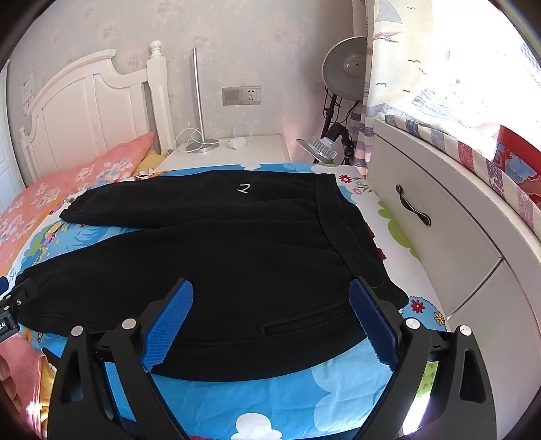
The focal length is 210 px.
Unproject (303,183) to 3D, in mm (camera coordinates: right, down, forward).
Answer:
(64, -87, 430)

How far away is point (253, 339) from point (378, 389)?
0.16 metres

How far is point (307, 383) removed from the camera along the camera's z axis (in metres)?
0.17

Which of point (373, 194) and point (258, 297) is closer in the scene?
point (258, 297)

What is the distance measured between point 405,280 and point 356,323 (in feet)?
0.41

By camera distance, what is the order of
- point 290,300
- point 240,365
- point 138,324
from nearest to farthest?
point 138,324, point 240,365, point 290,300

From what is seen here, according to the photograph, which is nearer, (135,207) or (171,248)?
(171,248)

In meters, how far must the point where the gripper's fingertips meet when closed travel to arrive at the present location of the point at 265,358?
0.12

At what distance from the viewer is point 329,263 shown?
0.874 feet

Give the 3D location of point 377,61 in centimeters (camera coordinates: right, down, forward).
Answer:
(24.8, -38.4, 33.0)

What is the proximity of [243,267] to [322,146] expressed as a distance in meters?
0.53

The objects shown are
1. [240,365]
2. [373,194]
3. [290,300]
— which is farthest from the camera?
[373,194]

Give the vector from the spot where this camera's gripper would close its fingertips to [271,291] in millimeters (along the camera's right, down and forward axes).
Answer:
(-2, 45, 114)

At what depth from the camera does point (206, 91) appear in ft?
2.45

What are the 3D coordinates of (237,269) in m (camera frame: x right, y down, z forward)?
(-0.047, 0.059, 0.270)

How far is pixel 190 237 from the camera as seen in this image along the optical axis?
308 millimetres

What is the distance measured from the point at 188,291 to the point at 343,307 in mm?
185

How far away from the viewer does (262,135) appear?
2.903ft

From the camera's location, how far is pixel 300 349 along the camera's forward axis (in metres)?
0.19

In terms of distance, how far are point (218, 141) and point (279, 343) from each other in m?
0.81

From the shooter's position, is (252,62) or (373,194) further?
(252,62)

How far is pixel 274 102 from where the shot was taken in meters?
0.80

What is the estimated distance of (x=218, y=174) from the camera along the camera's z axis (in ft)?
1.52

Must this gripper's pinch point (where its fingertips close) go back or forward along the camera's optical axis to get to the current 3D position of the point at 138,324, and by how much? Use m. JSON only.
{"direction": "back", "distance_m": 0.065}

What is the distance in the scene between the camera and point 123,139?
2.593 feet

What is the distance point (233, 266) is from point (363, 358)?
0.20 m

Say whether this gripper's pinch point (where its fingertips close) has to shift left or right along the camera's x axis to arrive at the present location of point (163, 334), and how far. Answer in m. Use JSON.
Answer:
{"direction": "left", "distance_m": 0.048}
